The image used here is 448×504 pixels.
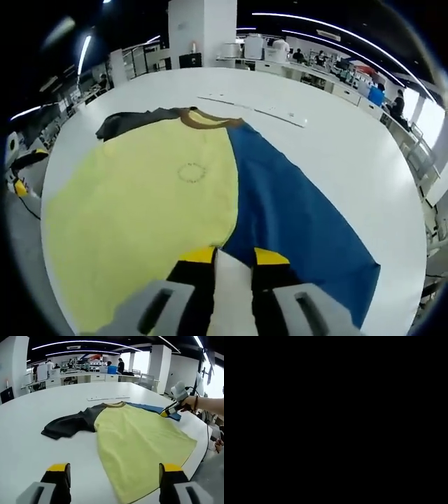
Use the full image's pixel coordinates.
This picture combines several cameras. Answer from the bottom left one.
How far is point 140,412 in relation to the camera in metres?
0.432

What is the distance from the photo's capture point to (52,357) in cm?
445.3

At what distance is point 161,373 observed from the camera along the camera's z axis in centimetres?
351.4

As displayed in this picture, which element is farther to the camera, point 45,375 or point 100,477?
point 45,375

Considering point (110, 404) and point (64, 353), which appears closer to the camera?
point (110, 404)

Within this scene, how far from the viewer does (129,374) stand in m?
2.758

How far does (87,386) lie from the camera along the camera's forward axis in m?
0.839

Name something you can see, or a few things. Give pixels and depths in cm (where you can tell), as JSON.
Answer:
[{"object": "garment", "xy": [140, 445], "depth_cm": 25.6}, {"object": "dark sleeve", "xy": [67, 425], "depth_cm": 29.2}, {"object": "white desk", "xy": [7, 440]}]

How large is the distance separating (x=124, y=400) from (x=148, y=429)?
0.306 meters

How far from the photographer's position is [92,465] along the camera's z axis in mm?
194

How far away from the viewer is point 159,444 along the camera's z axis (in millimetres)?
264

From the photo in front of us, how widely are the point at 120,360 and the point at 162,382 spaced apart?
255.4 centimetres

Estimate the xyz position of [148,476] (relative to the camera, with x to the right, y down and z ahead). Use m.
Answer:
(0.082, 0.126, 0.173)

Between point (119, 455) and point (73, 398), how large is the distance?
0.482 meters

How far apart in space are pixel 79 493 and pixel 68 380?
4982mm

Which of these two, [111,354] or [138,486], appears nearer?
[138,486]

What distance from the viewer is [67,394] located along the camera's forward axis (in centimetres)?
62.1

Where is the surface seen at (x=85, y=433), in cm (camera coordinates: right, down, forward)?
(-8.5, 4.2, 28.8)
